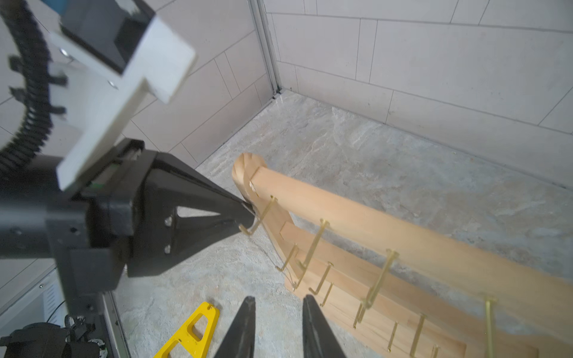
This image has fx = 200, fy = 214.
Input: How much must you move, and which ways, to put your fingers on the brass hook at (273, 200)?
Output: It's 0.4 centimetres to the left, 1.6 centimetres up and 6.5 centimetres forward.
